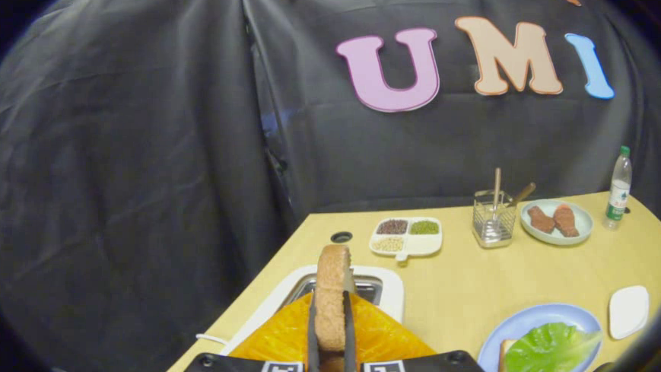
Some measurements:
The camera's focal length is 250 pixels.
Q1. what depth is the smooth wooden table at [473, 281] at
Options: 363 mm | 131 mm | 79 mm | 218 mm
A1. 363 mm

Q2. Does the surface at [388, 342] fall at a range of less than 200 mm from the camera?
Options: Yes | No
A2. Yes

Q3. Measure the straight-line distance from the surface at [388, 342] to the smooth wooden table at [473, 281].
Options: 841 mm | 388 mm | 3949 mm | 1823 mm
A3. 388 mm

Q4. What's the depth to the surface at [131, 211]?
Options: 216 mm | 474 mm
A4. 474 mm

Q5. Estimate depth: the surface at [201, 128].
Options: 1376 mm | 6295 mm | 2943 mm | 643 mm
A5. 643 mm

